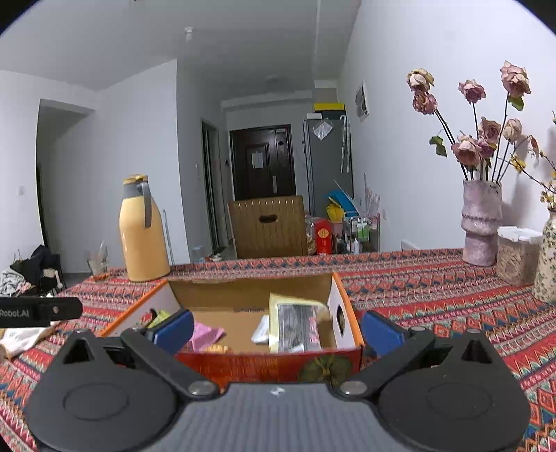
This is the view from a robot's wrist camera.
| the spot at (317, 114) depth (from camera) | 287 cm |
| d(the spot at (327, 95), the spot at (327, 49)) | 106 cm |
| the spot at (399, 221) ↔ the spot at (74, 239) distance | 405 cm |
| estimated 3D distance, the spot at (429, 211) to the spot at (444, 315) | 95 cm |
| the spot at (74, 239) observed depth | 293 cm |
